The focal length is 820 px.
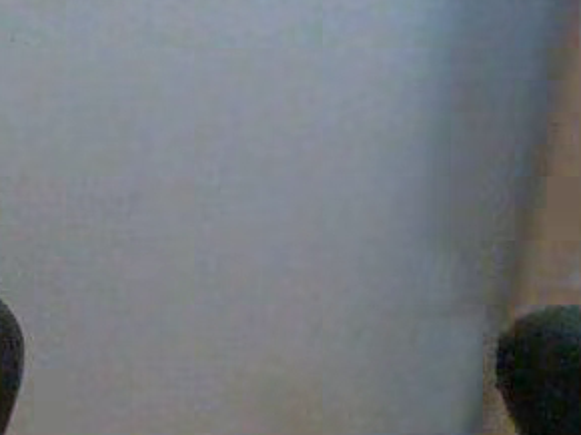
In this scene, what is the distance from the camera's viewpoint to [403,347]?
89.4cm

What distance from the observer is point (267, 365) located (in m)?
0.843

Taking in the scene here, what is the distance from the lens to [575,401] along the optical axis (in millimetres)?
90

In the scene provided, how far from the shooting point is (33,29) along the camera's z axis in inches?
24.64

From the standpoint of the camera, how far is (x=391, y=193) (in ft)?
2.681
